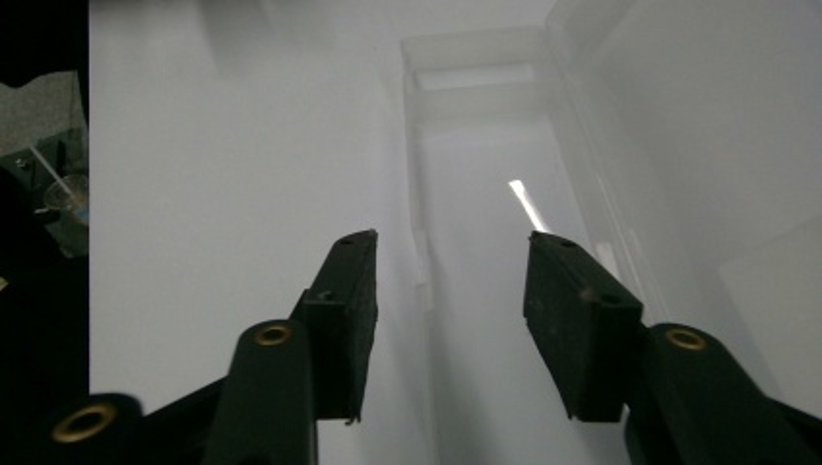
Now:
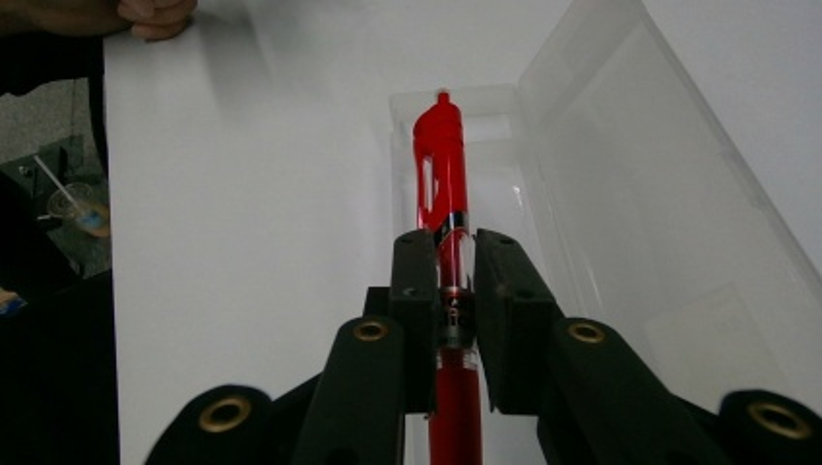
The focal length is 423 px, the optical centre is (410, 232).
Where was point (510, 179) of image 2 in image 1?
[538, 123]
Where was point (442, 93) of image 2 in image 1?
moved
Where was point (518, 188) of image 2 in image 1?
[547, 134]
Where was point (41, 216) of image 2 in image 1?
[39, 209]
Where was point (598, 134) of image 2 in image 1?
[634, 77]
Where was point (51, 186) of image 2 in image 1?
[48, 179]
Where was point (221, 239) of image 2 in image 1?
[216, 191]
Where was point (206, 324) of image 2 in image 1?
[197, 282]
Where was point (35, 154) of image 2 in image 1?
[33, 146]
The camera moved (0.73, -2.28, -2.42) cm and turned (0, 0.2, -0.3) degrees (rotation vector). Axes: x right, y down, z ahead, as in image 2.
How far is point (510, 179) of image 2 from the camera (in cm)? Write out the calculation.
Match in image 1: (538, 123)
Lens distortion: small
With the camera's turn undone = (538, 123) rotated by (0, -0.2, 0.3) degrees = (537, 124)
Parallax in y = 124 − 179 = -55 px
Pixels from centre = 124 − 232 = -108 px
Depth = (focal length × move down − pixels from centre × move ahead) ÷ parallax = (423 × (-2.28) − (-108) × (-2.42)) ÷ (-55) = (-964.44 − 261.36) ÷ (-55) = -1225.8 ÷ (-55) = 22.3 cm
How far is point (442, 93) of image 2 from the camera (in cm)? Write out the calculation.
Match in image 1: it moved, so can't triangulate
Estimated depth ≈ 12.8 cm
